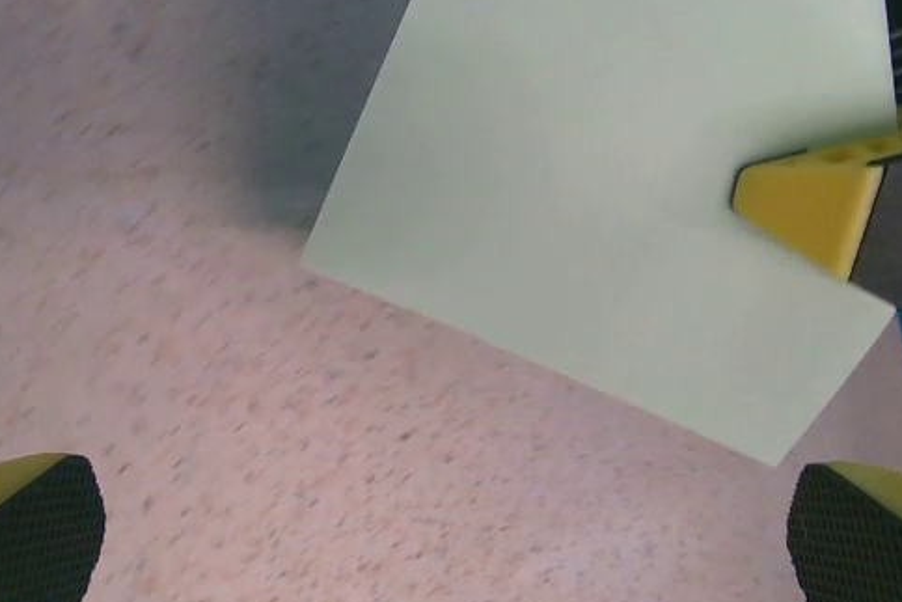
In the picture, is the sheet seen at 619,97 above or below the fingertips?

above

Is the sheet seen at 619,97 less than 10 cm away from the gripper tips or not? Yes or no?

no

